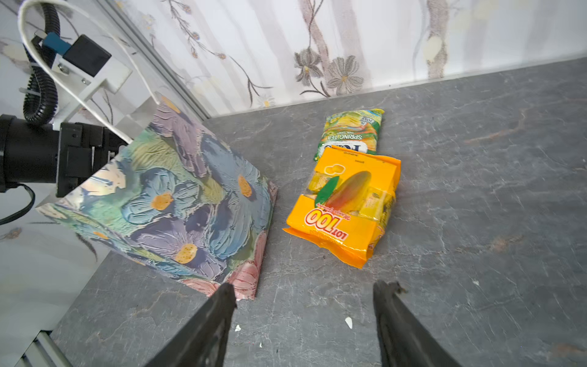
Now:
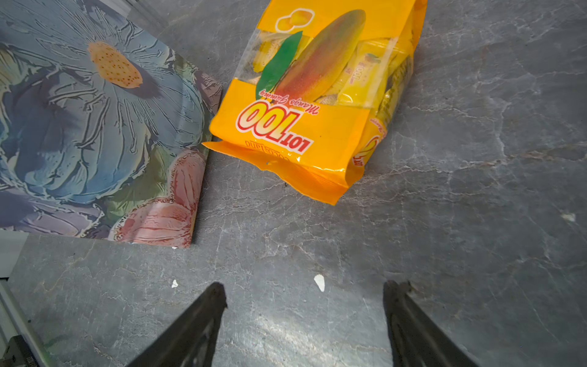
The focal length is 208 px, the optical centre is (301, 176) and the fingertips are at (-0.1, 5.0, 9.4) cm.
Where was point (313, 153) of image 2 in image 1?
[349, 240]
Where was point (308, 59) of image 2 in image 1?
[343, 190]
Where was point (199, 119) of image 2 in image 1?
[268, 211]
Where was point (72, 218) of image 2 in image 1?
[214, 267]
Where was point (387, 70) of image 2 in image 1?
[383, 202]
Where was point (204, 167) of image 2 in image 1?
[265, 241]
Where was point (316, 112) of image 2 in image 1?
[348, 219]
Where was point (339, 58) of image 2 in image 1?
[359, 193]
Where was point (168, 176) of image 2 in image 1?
[254, 246]
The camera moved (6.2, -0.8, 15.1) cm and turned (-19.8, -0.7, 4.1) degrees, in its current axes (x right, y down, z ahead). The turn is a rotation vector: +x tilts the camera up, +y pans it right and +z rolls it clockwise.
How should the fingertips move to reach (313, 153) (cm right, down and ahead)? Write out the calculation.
Same point in image 1: (349, 240)
Lens distortion: small
Without the rotation = (349, 240) rotated by (19.8, 0.7, -4.1) degrees = (351, 163)
Disparity in x = 351 - 313 = 38 px
Pixels from centre = 351 - 301 = 50 px
Depth = (focal length × move right - pixels from centre × move ahead) / disparity = (208 × 6.2 - 50 × 15.1) / 38 = (1289.6 - 755) / 38 = 534.6 / 38 = 14.1 cm
Right of the camera = (x - centre x) × depth / focal length = (313 - 301) × 14.1 / 208 = 0.8 cm
Down from the camera = (y - centre y) × depth / focal length = (153 - 176) × 14.1 / 208 = -1.6 cm
Offset = (right, down, depth) - fingertips = (0.8, -1.6, 14.1) - (-0.1, 5.0, 9.4) = (0.9, -6.6, 4.7) cm
Is that point where the fingertips would close? no
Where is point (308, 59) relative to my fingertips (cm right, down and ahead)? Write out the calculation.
Same point in image 1: (343, 190)
Lens distortion: small, but non-square pixels can throw off triangulation
Depth ≈ 16.5 cm
Right of the camera ≈ 0.6 cm
Down from the camera ≈ -8.7 cm
Offset = (right, down, depth) - fingertips = (0.6, -8.7, 16.5) - (-0.1, 5.0, 9.4) = (0.7, -13.7, 7.1) cm
Is that point where the fingertips would close? no
